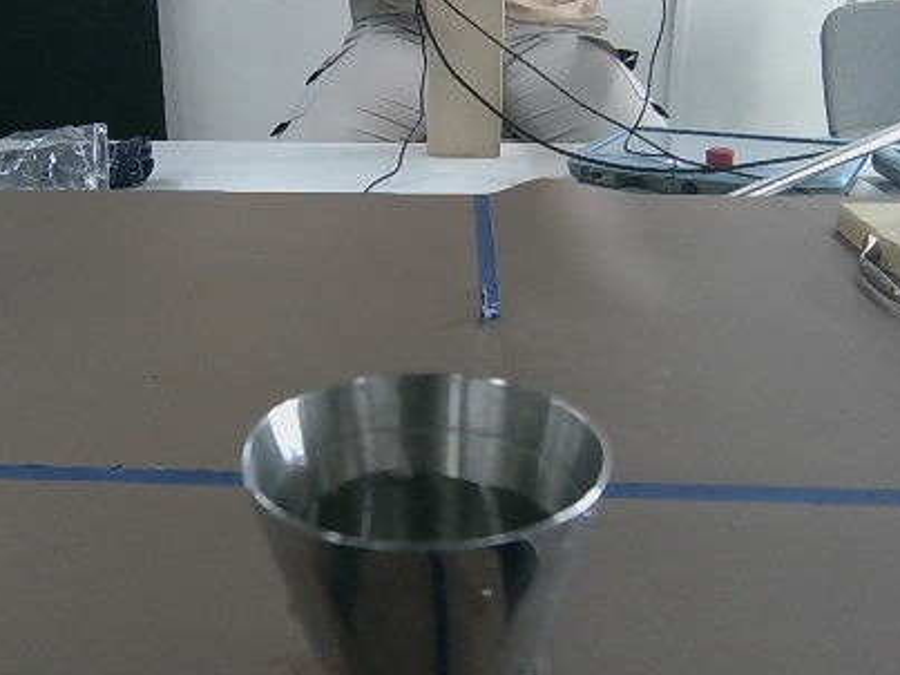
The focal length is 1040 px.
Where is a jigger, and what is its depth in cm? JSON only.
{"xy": [427, 504], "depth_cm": 15.2}
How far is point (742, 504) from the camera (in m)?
0.340
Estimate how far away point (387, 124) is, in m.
1.561
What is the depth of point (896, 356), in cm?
45.3
